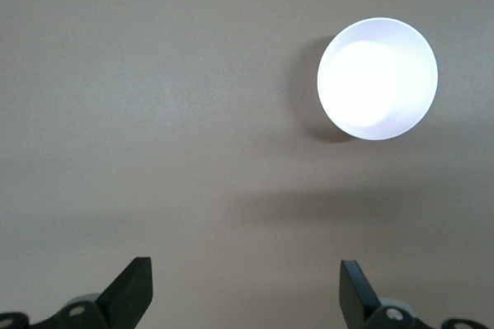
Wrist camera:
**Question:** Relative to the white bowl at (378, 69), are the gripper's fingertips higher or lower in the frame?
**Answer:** lower

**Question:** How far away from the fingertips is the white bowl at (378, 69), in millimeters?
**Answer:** 283 mm

